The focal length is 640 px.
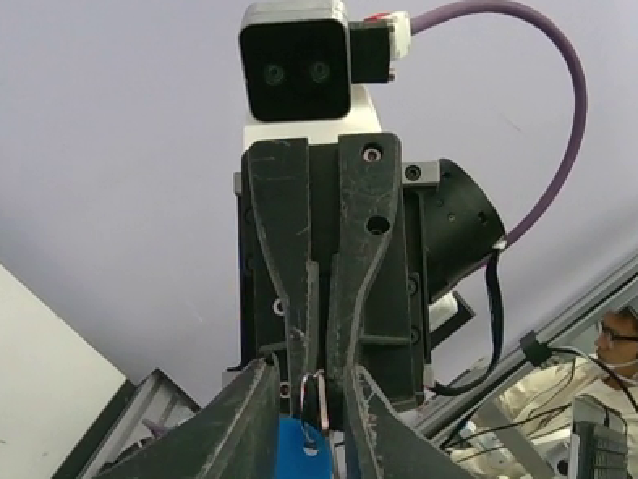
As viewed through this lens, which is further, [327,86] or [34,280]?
[34,280]

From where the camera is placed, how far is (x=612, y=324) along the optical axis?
0.777 meters

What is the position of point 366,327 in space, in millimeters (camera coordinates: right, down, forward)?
(17, 31, 223)

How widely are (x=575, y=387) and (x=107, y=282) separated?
616 millimetres

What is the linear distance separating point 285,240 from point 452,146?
0.582 m

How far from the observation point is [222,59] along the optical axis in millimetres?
747

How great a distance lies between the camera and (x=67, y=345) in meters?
0.743

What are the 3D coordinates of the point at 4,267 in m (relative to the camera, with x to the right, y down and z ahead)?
(-0.384, 0.035, 0.778)

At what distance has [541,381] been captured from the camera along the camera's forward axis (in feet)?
2.671

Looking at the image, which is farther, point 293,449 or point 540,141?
point 540,141

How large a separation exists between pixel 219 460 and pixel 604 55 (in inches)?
29.57

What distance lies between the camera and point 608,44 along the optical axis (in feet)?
2.354

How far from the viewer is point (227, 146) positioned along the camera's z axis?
0.768m

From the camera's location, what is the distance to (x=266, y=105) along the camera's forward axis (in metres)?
0.263

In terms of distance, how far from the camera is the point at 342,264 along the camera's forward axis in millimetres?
197

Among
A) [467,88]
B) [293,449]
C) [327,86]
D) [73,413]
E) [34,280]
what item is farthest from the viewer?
[34,280]

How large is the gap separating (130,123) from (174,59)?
92mm

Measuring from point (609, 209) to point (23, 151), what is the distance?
708 mm

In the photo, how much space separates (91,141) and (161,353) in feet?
0.921

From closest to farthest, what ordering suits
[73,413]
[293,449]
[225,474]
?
[225,474] < [293,449] < [73,413]

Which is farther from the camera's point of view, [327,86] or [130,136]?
[130,136]

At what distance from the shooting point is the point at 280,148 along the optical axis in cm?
23.5

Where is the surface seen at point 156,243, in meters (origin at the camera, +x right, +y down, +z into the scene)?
(-0.203, 0.006, 0.802)
